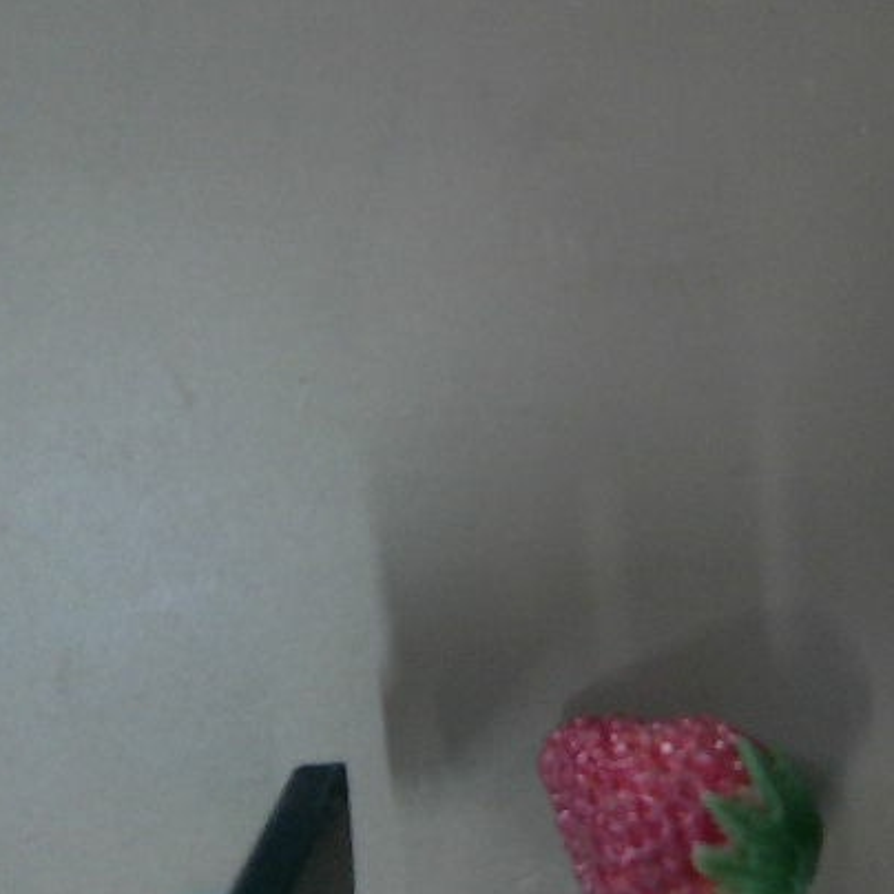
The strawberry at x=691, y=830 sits 3 centimetres from the gripper's fingertips.
